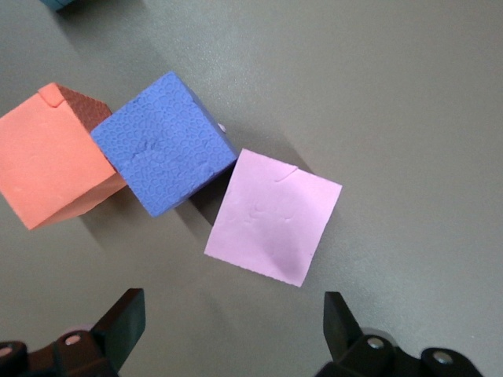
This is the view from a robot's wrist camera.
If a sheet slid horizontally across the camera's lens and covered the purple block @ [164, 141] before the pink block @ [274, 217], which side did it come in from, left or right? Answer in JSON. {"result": "left"}
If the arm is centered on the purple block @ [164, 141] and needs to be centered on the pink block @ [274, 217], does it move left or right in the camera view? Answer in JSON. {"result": "right"}
